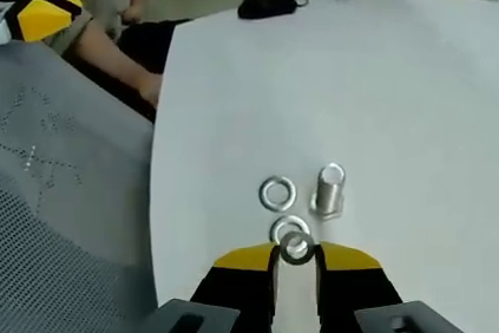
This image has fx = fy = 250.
| object width the small metal washer @ (276,181) | 1.3 inches |
| point-to-point distance the small metal washer @ (276,181)–the small silver washer @ (297,223) | 1.9 inches |
| the small metal washer @ (276,181) depth value | 9.4 inches |
